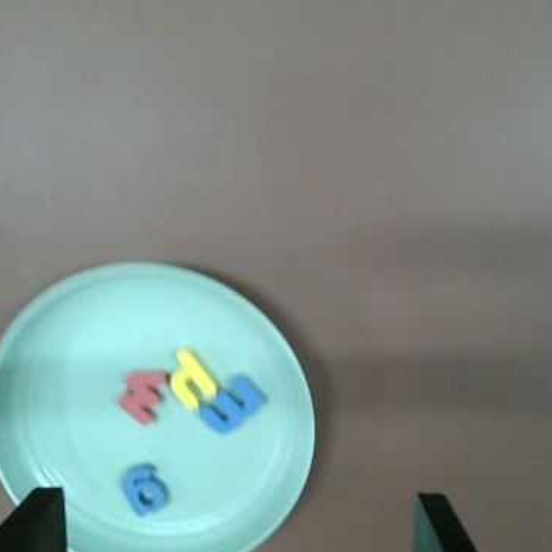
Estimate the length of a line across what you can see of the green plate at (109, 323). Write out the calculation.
Real span ≈ 19.9 cm
Edges: (28, 306), (272, 530)
Span in pixels = √((272 − 28)² + (530 − 306)²) = 331 px
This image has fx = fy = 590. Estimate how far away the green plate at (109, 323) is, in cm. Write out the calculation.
Depth = focal length × real span ÷ span in pixels = 590 × 19.9 ÷ 331 = 35.5 cm
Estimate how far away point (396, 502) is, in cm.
38.8
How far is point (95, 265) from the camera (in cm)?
36.4
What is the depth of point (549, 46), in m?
0.332
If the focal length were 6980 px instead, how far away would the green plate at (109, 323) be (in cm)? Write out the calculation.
Depth = focal length × real span ÷ span in pixels = 6980 × 19.9 ÷ 331 = 419.6 cm
